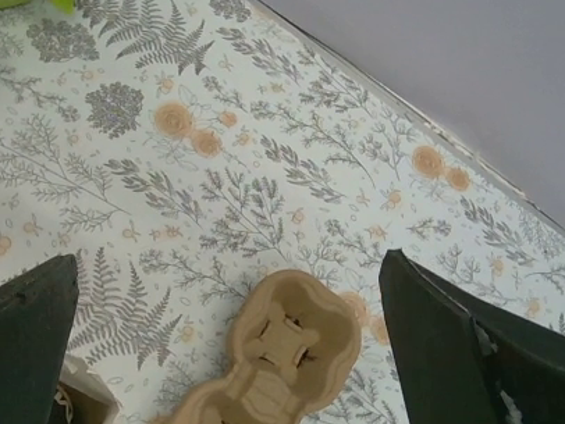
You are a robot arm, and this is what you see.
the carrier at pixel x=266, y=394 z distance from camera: 439 millimeters
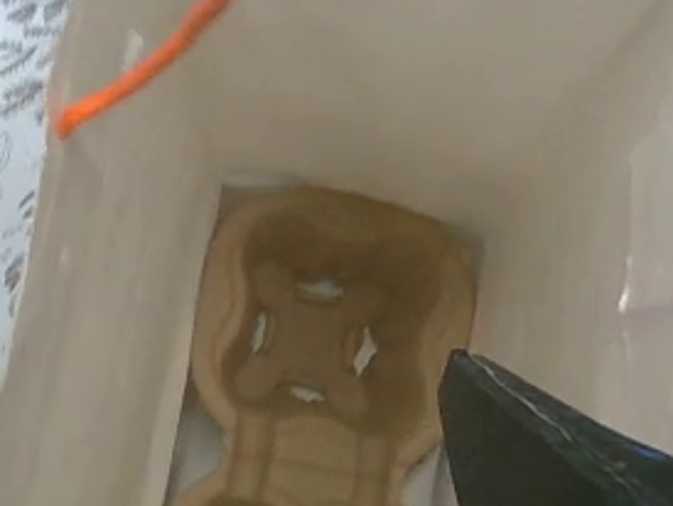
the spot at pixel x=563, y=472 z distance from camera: 106 millimeters
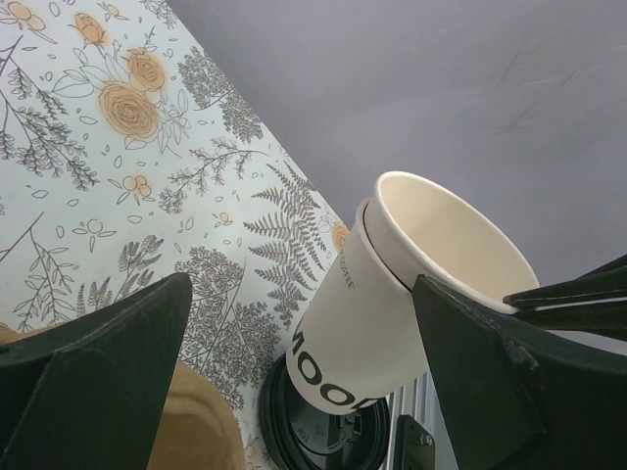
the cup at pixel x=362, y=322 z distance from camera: 171 millimeters
